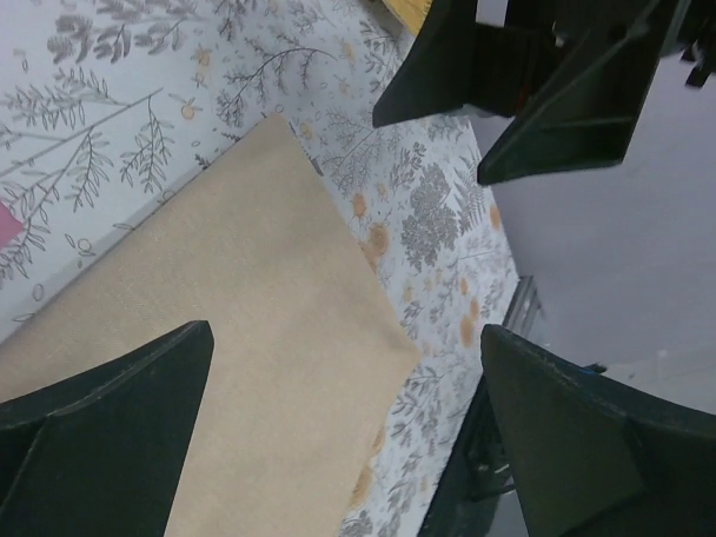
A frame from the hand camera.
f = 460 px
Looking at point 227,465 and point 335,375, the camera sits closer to point 227,465.
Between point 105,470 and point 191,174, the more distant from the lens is point 191,174.
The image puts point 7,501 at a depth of 2.4 inches.
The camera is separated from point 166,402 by 4.4 inches.
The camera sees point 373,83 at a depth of 18.1 inches.
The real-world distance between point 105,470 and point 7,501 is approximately 1.0 inches.
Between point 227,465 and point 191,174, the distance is 6.7 inches.
